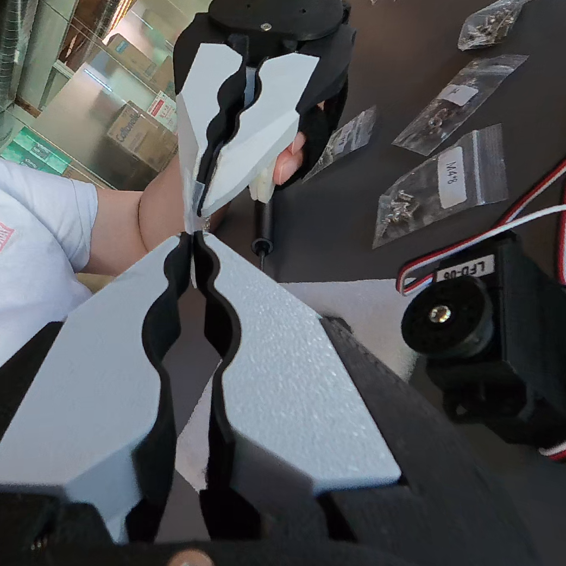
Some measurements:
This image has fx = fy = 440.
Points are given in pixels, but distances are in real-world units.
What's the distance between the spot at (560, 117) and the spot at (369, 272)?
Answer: 9.4cm or so.
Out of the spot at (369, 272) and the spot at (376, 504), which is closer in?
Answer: The spot at (376, 504) is closer to the camera.
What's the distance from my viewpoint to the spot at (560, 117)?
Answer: It's about 19.6cm away.
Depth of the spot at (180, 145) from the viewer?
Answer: Roughly 19.4cm.
